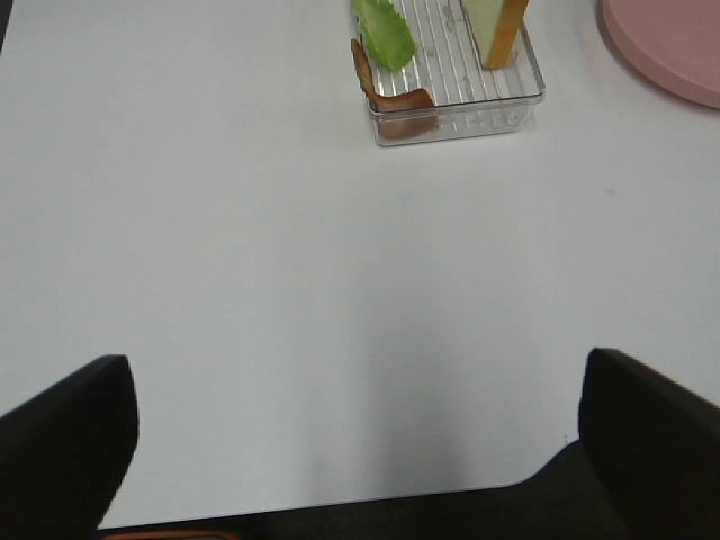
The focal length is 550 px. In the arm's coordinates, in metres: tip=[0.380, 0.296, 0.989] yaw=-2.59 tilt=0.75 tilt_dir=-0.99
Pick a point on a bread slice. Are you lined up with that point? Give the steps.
Bread slice: at (496, 19)
Spot straight below the gripper: (359, 442)
Gap right in the picture ≈ 0.106 m
Gap up in the picture ≈ 0.307 m
Picture right, in the arm's axes = (cos(yaw), sin(yaw)) = (cos(-2.59), sin(-2.59)) = (-0.852, -0.524)
Picture up, in the arm's axes = (-sin(yaw), cos(yaw)) = (0.524, -0.852)
Move = gap right × picture right + gap up × picture up = 0.106 × (-0.852, -0.524) + 0.307 × (0.524, -0.852) = (0.071, -0.317) m
Target = tip + move = (0.380, 0.296) + (0.071, -0.317) = (0.451, -0.021) m
Length of the move = √(0.071² + (-0.317)²) = 0.325 m
Lined up (within 0.02 m)? 0.325 ≥ 0.02, so no
